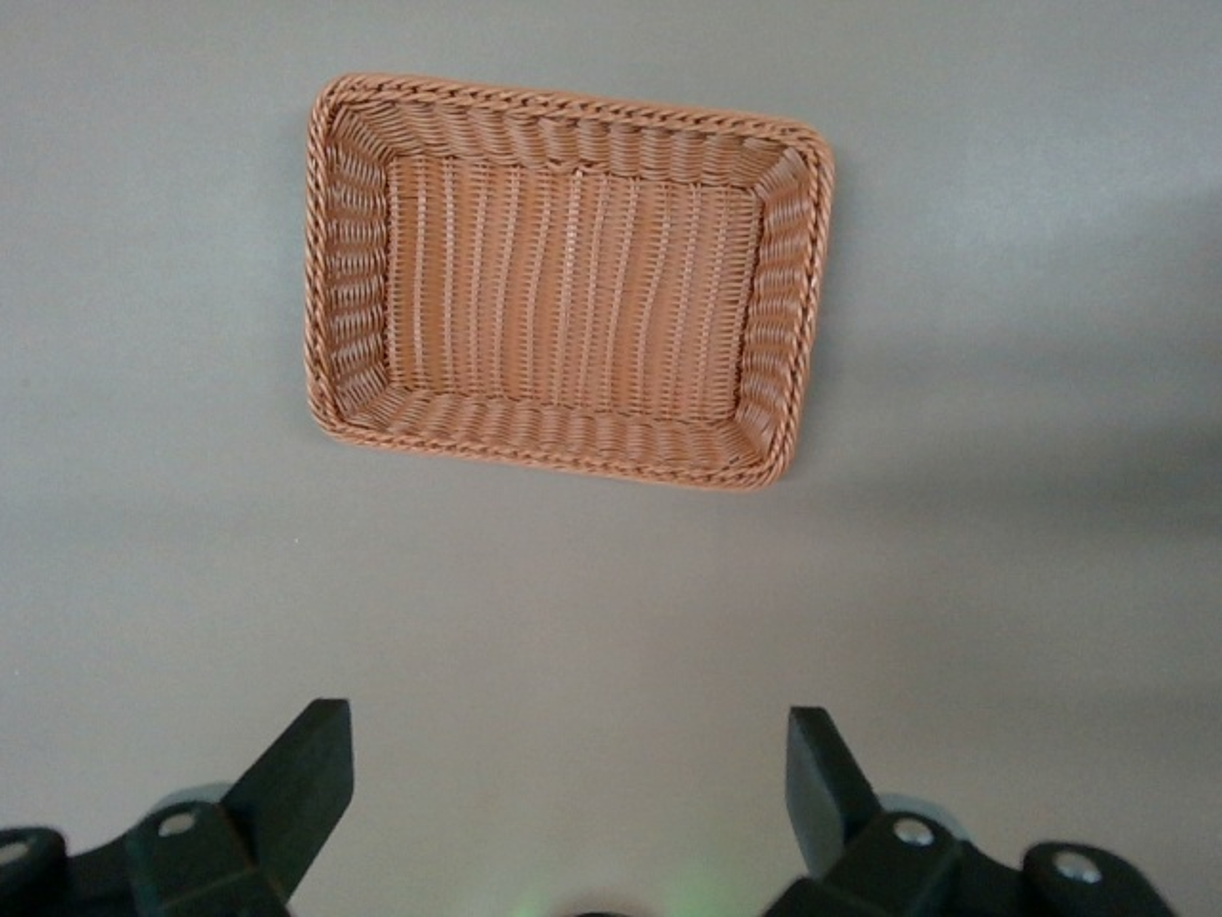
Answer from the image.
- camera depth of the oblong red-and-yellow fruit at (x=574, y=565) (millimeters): no oblong red-and-yellow fruit in view
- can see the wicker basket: yes
